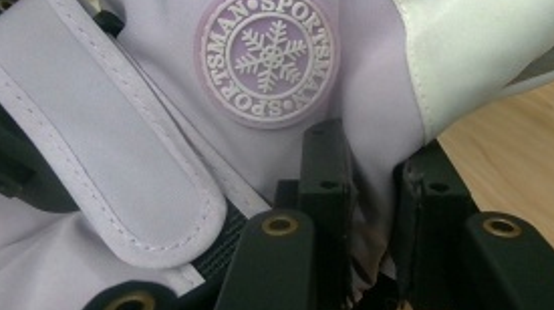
### Which side of the frame, right or left, would you cut away to lose the round snowflake badge while keeping the glove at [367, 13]?
left

### To give the glove more sideways clearance from the round snowflake badge, which way should the glove be slid in the image, right or left?
right

